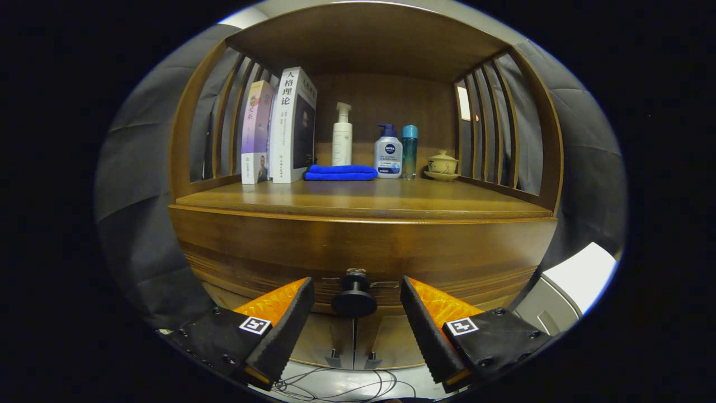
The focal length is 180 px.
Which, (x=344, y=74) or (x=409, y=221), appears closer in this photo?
(x=409, y=221)

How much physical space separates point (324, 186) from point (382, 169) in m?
0.167

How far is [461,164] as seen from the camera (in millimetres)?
443

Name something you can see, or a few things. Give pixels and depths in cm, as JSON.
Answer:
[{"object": "drawer", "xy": [358, 252], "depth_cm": 15.2}, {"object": "blue cloth", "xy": [340, 170], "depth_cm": 33.0}, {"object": "countertop", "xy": [369, 197], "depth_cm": 19.4}]

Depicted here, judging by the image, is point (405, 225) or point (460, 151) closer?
point (405, 225)

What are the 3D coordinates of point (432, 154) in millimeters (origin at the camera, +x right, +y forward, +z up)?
(196, 467, 173)

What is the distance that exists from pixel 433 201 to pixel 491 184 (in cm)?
23.1

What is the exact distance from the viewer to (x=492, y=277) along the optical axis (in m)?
0.164

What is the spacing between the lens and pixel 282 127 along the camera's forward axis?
0.862ft

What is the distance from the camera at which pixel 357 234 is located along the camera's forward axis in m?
0.147

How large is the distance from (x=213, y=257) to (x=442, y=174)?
0.459m

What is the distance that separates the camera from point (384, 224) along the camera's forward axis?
0.145m

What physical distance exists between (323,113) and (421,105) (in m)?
0.281

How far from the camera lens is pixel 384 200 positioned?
18.4 cm

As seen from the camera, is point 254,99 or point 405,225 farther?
point 254,99

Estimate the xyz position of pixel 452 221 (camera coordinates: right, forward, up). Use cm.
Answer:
(7.8, 14.7, -1.3)

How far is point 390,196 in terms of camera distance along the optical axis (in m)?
0.204

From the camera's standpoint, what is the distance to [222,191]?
8.39 inches
